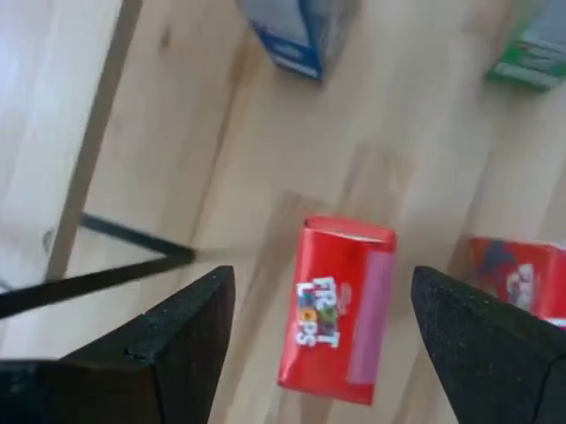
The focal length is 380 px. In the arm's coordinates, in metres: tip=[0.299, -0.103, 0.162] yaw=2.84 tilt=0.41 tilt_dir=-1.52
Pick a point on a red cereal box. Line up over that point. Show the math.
Red cereal box: at (346, 251)
Going straight down, the gripper lands at: (332, 266)
Gap right in the picture ≈ 0.005 m
Gap up in the picture ≈ 0.006 m
Picture right, in the arm's axes = (cos(yaw), sin(yaw)) = (cos(2.84), sin(2.84)) = (-0.955, 0.297)
Picture up, in the arm's axes = (-sin(yaw), cos(yaw)) = (-0.297, -0.955)
Move = gap right × picture right + gap up × picture up = 0.005 × (-0.955, 0.297) + 0.006 × (-0.297, -0.955) = (-0.007, -0.004) m
Goal = tip + move = (0.299, -0.103) + (-0.007, -0.004) = (0.292, -0.107) m
Length of the move = √((-0.007)² + (-0.004)²) = 0.008 m
Already lined up (within 0.02 m)? 0.008 < 0.02, so yes
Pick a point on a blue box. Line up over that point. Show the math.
Blue box: at (301, 27)
Going straight down, the gripper lands at: (332, 266)
Gap right in the picture ≈ -0.017 m
Gap up in the picture ≈ 0.117 m
Picture right, in the arm's axes = (cos(yaw), sin(yaw)) = (cos(2.84), sin(2.84)) = (-0.955, 0.297)
Picture up, in the arm's axes = (-sin(yaw), cos(yaw)) = (-0.297, -0.955)
Move = gap right × picture right + gap up × picture up = -0.017 × (-0.955, 0.297) + 0.117 × (-0.297, -0.955) = (-0.019, -0.117) m
Goal = tip + move = (0.299, -0.103) + (-0.019, -0.117) = (0.280, -0.220) m
Length of the move = √((-0.019)² + (-0.117)²) = 0.119 m
Already lined up (within 0.02 m)? 0.119 ≥ 0.02, so no
